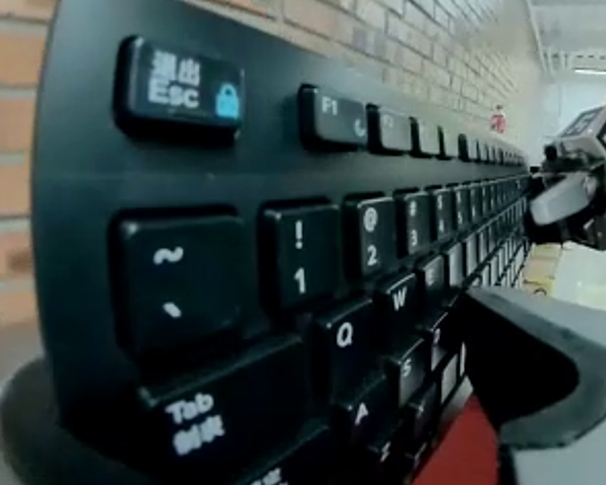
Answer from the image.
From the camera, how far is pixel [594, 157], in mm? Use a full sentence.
The distance from the camera to pixel [594, 157] is 250mm.
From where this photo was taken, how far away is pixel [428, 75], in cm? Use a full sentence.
The range from the camera to pixel [428, 75] is 71.9cm.
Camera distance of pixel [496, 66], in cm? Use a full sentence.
The range from the camera to pixel [496, 66] is 127.8cm.
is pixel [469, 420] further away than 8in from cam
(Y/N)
Y
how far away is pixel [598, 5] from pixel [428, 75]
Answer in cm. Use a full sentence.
The vector from pixel [428, 75] to pixel [598, 5] has a length of 390.5cm.
